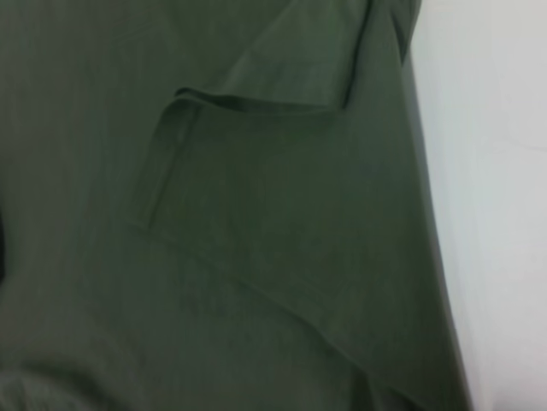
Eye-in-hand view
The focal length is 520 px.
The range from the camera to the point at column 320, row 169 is 23.7 centimetres.
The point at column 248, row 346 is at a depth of 24.5 centimetres.
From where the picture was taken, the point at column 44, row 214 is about 35.4 centimetres away.
